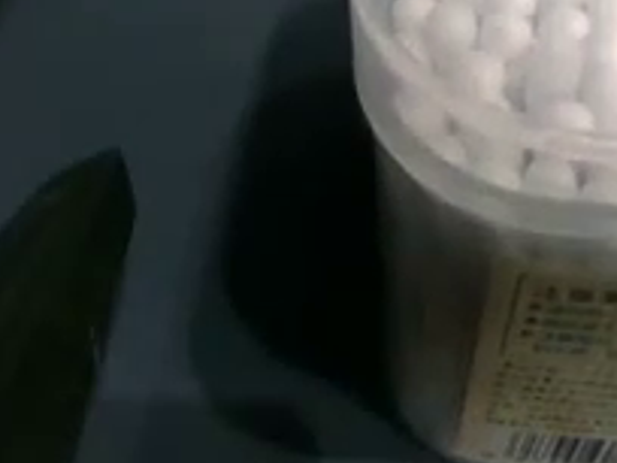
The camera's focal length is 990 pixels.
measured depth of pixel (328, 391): 6.0 inches
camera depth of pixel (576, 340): 3.9 inches
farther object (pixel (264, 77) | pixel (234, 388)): Pixel (264, 77)
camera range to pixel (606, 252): 3.3 inches
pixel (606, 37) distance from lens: 3.3 inches
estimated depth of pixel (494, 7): 3.4 inches
